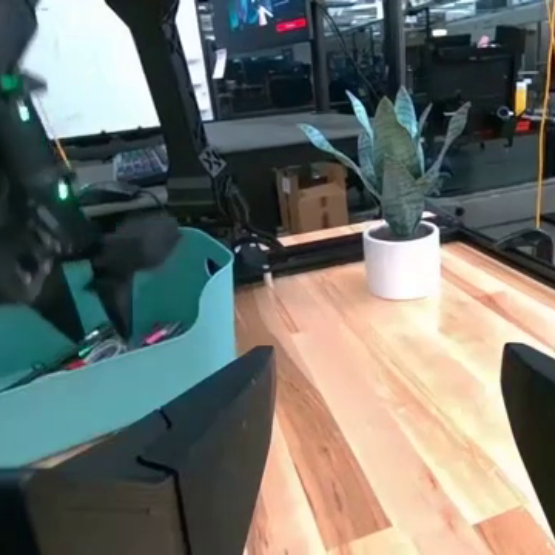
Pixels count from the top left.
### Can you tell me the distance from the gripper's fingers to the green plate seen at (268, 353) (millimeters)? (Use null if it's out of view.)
null

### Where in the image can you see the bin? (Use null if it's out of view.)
(47, 403)

